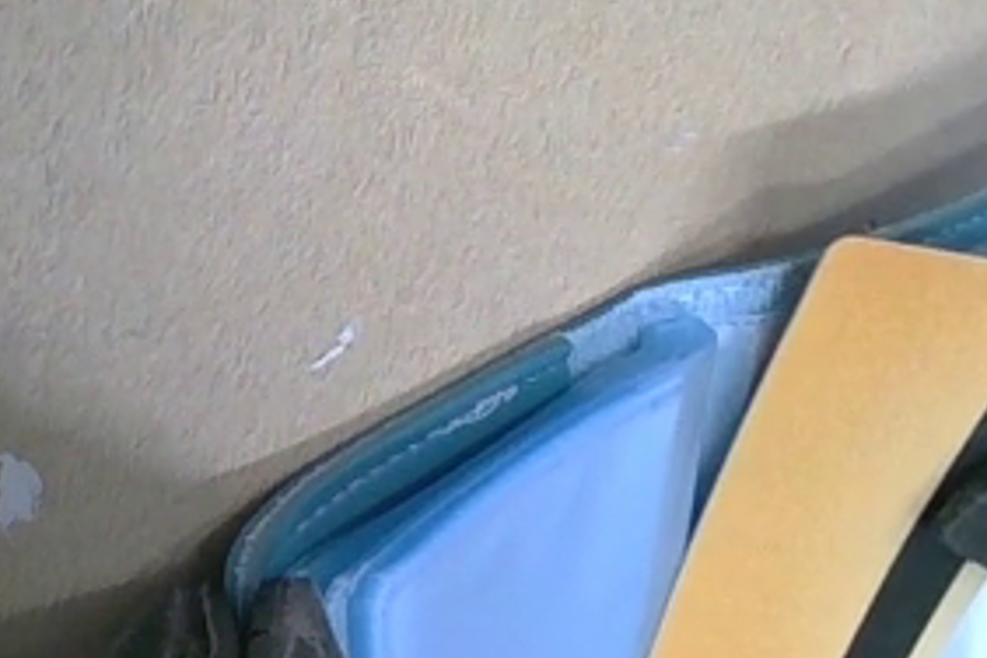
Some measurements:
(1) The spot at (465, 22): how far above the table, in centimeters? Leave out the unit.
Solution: 0.0
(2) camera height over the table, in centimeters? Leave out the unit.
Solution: 10.1
